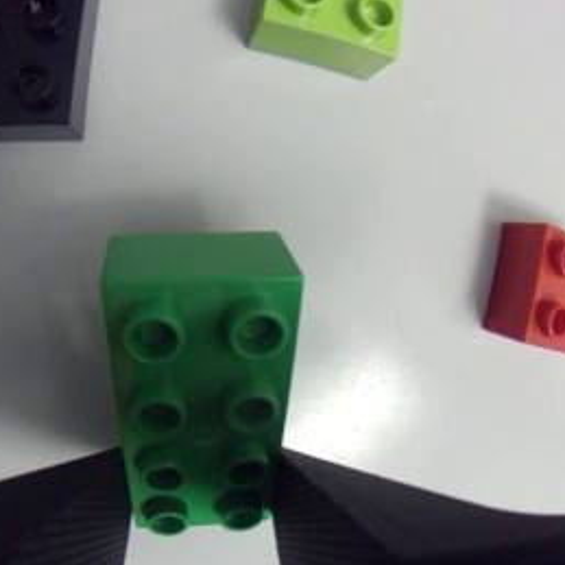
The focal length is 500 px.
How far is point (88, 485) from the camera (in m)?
0.07
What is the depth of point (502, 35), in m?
0.11
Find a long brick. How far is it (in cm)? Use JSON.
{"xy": [201, 376], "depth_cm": 8.2}
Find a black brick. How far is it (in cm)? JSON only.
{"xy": [16, 42], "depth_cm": 8.3}
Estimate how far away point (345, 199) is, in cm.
11.5
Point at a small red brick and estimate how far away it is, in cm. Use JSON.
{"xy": [550, 289], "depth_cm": 10.6}
